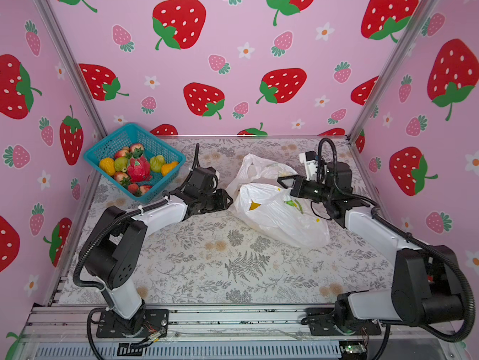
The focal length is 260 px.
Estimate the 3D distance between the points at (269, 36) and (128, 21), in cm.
49.0
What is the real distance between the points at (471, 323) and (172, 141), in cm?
107.4
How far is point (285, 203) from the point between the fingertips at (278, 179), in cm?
9.4
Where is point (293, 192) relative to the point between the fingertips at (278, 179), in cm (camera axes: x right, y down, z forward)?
2.4, 3.1, -8.9
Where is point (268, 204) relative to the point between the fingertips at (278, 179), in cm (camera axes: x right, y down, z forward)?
-5.3, 6.7, -9.0
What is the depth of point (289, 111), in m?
1.17
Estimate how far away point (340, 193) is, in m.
0.69
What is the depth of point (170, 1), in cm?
83.0
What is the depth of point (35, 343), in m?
0.73
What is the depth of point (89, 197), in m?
1.08
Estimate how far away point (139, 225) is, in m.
0.49
